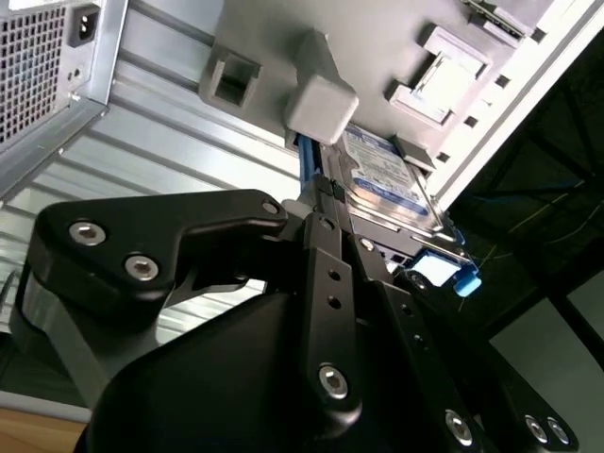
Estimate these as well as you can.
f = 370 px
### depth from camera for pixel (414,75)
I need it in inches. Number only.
12

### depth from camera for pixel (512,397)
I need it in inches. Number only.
3

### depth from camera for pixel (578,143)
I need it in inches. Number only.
48

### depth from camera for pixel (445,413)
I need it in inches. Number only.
3

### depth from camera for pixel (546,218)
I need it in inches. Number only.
56

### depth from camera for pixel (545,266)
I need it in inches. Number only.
61

